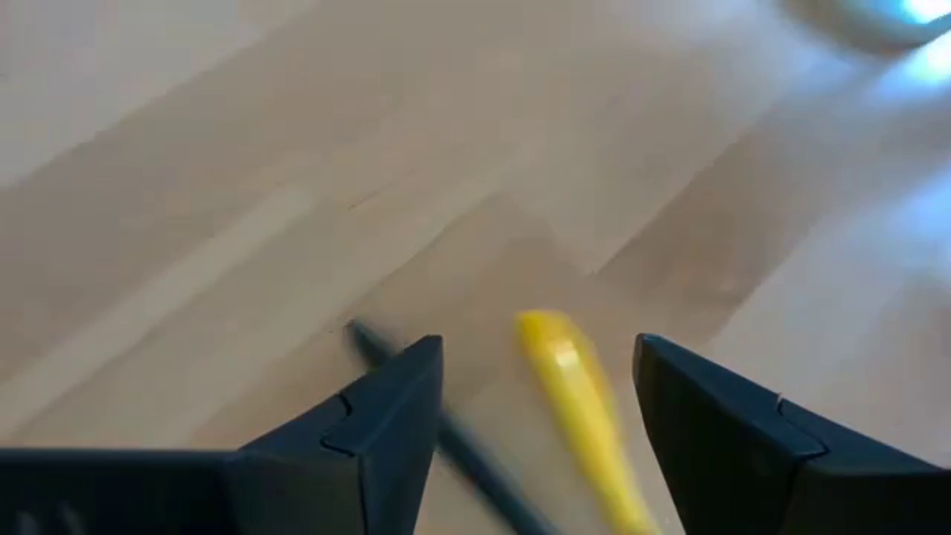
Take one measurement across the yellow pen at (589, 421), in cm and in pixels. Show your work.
Actual size ≈ 1.8 cm
Opposite edges: (566, 433), (613, 411)
Size in the image = sqrt((613 - 566)^2 + (433 - 411)^2) = 52 px
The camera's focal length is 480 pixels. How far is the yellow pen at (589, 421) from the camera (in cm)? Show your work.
Depth = focal length * actual size / size in the image = 480 * 1.8 / 52 = 16.6 cm
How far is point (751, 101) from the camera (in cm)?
21.2
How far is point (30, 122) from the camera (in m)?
0.150
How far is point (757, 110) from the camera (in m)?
0.211
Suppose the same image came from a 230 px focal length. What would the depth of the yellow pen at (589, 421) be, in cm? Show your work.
Depth = focal length * actual size / size in the image = 230 * 1.8 / 52 = 8.0 cm
